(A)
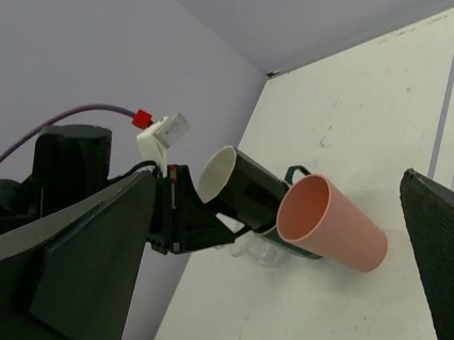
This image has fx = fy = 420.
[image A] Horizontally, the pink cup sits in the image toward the right.
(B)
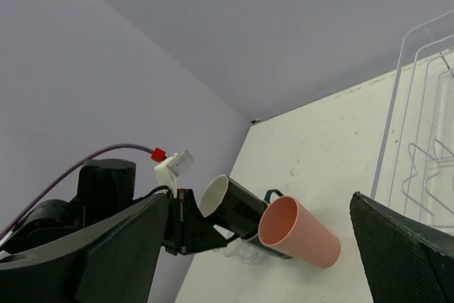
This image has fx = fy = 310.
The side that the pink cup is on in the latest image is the right.
